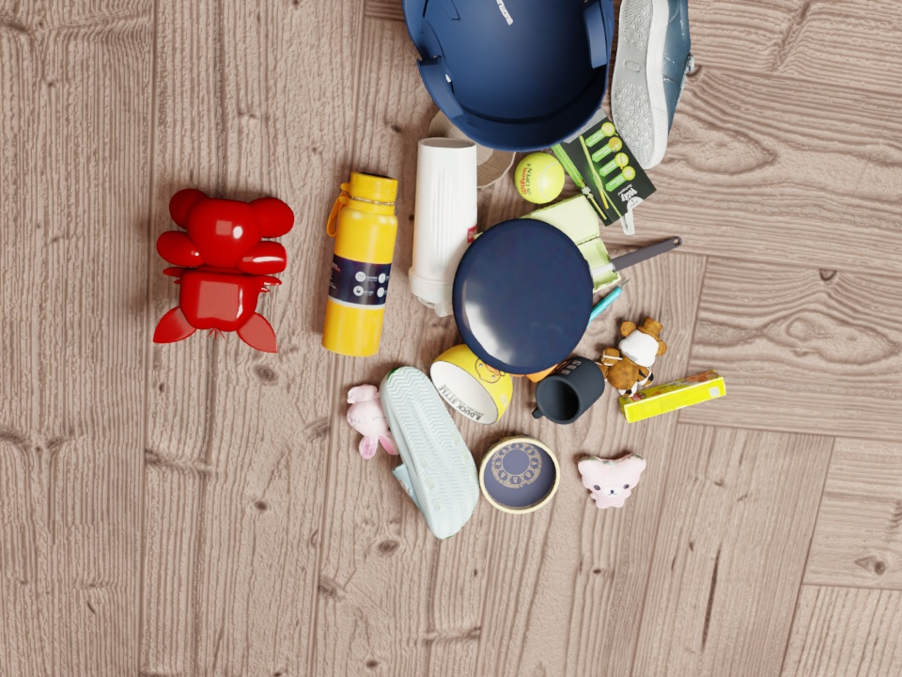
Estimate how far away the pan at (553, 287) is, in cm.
112.5
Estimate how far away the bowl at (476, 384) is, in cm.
117.2
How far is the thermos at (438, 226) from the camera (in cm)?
110.1
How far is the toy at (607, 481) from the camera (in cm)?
125.9
